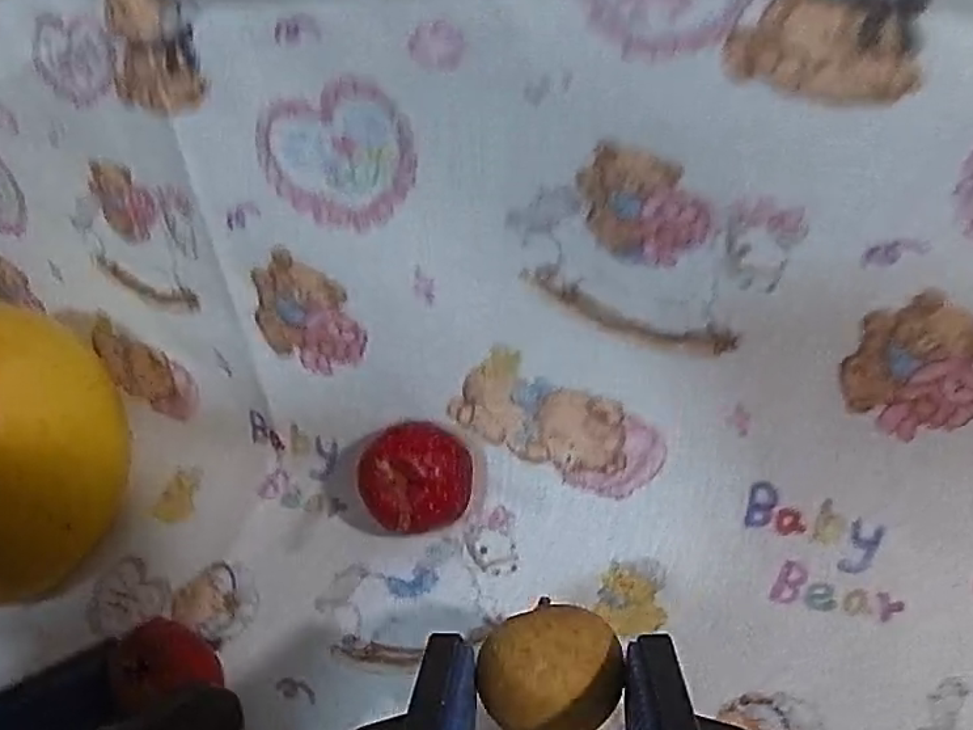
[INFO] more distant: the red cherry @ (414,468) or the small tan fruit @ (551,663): red cherry
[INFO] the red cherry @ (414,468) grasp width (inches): 1.0
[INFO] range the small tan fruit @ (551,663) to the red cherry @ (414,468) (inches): 2.6
